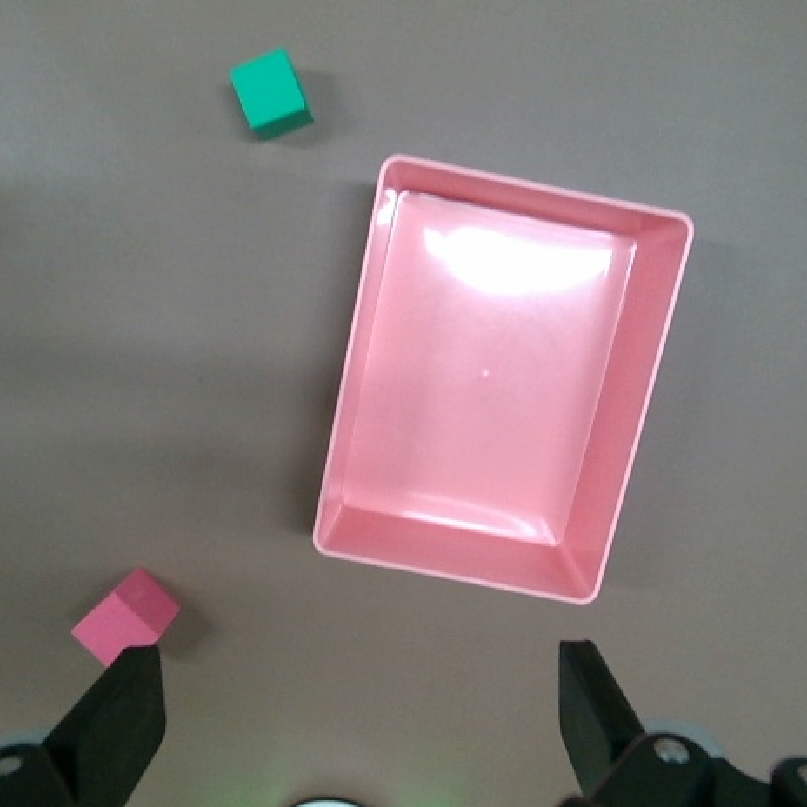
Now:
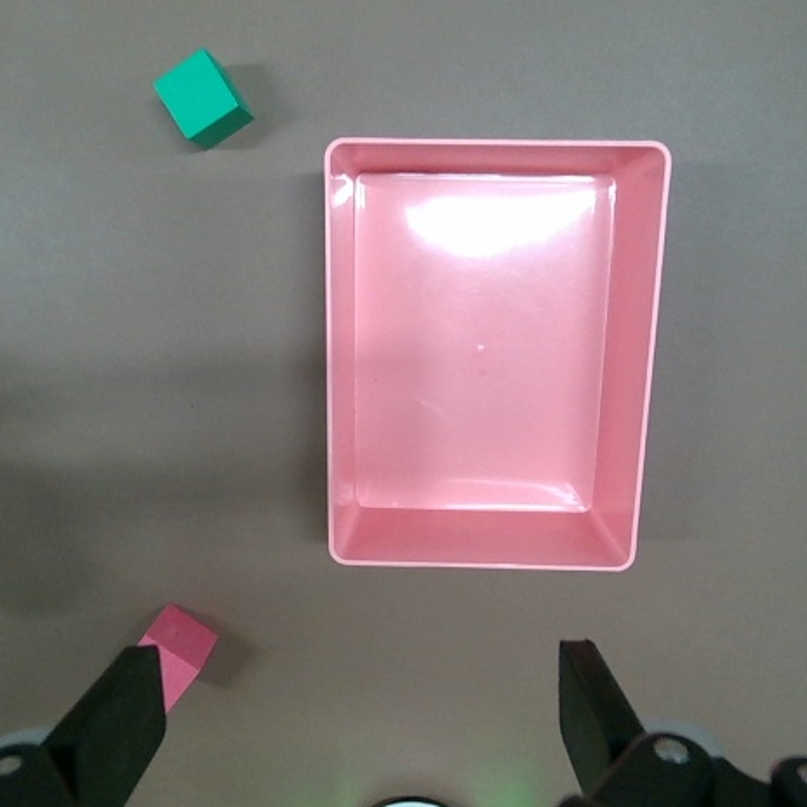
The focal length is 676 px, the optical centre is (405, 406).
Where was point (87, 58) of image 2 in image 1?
[168, 35]
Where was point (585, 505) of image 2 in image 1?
[556, 539]
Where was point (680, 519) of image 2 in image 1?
[641, 567]
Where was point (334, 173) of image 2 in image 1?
[385, 187]
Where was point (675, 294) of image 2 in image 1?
[672, 358]
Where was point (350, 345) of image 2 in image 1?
[365, 349]
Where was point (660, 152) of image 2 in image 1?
[684, 224]
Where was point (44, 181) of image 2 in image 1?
[101, 141]
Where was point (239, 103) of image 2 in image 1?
[305, 105]
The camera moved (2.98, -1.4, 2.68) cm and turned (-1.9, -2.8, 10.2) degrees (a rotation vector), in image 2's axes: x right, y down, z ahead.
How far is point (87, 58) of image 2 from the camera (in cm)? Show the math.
Match in image 1: (168, 35)
Lens distortion: small
Corrected for the turn = (168, 35) rotated by (1.9, 2.8, -10.2) degrees = (137, 58)
Shift in x = 137 - 87 = 50 px
Pixels from centre = 137 - 405 = -268 px
Depth = (focal length · move right - pixels from centre · move ahead) / shift = (676 · 2.98 - (-268) · 2.68) / 50 = (2014.48 - (-718.24)) / 50 = 2732.72 / 50 = 54.7 cm
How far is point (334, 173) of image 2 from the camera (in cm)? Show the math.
Match in image 1: (385, 187)
Lens distortion: small
Corrected for the turn = (385, 187) rotated by (1.9, 2.8, -10.2) degrees = (377, 167)
Shift in x = 377 - 334 = 43 px
Pixels from centre = 377 - 405 = -28 px
Depth = (focal length · move right - pixels from centre · move ahead) / shift = (676 · 2.98 - (-28) · 2.68) / 43 = (2014.48 - (-75.04)) / 43 = 2089.52 / 43 = 48.6 cm
